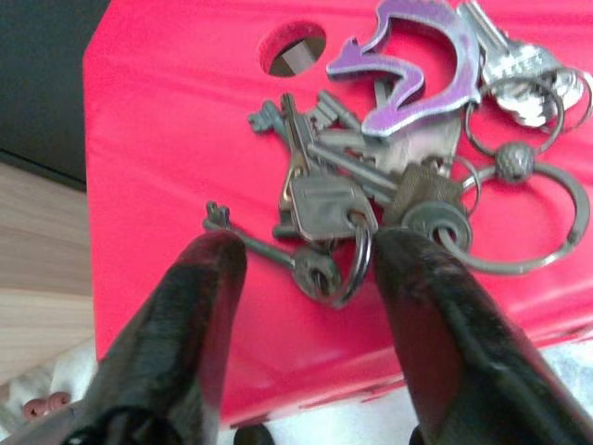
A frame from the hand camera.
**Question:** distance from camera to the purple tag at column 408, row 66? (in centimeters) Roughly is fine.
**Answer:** 13

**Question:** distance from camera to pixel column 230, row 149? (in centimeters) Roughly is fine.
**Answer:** 16

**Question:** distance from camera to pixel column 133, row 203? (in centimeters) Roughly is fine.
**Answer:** 18

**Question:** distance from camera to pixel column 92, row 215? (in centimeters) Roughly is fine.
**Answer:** 19

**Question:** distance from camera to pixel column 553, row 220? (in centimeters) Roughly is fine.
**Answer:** 11

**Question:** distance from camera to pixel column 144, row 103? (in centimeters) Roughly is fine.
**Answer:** 20

